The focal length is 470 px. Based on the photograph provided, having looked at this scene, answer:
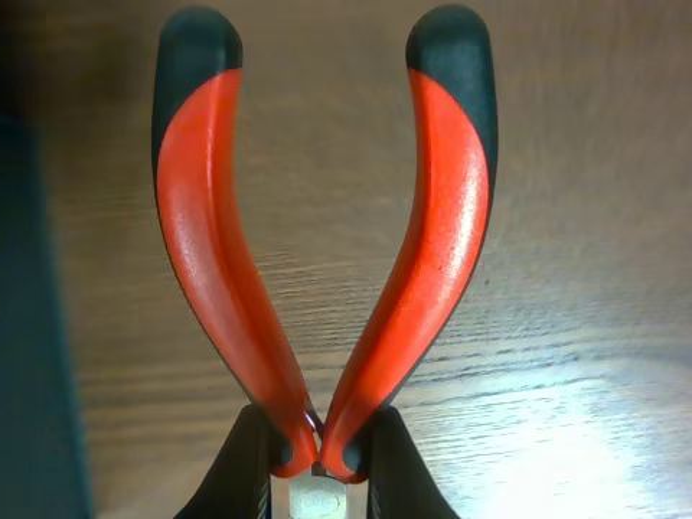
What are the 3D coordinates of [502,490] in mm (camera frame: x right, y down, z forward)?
(74, 109, 224)

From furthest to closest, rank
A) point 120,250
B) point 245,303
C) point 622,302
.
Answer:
point 622,302, point 120,250, point 245,303

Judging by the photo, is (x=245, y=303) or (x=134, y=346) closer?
(x=245, y=303)

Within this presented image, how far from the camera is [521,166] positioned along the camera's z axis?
0.204 metres

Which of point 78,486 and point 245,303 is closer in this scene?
point 245,303

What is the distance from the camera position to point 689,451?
0.230 metres

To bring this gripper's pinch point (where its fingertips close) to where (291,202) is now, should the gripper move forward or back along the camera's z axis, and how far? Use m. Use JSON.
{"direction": "forward", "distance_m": 0.103}

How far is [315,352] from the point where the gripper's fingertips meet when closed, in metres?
0.113

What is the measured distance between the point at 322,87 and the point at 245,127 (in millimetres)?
36

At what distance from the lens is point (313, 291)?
0.669 feet

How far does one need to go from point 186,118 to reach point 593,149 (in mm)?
193

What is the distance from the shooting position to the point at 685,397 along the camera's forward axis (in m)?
0.226

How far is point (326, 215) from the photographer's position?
20.0cm

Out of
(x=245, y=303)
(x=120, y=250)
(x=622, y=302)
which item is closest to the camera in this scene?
(x=245, y=303)

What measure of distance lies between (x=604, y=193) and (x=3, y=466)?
0.849 ft

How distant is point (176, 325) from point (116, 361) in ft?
0.104

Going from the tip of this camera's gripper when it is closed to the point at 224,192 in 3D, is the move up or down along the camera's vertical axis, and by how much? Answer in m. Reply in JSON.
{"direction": "up", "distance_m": 0.045}

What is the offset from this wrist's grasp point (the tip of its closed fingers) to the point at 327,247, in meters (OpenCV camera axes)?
(-0.002, -0.040, 0.107)

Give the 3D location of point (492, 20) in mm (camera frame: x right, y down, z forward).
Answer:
(60, -98, 195)

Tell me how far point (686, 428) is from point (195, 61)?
0.267 meters

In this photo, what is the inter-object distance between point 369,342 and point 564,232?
0.163 metres

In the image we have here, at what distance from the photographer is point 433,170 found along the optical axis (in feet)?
0.222

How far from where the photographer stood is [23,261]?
175mm

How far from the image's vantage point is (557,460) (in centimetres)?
22.5

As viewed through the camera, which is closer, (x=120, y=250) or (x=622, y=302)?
(x=120, y=250)

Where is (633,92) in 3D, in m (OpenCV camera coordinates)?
(0.122, -0.071, 0.204)

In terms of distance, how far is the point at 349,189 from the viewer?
19.9 cm
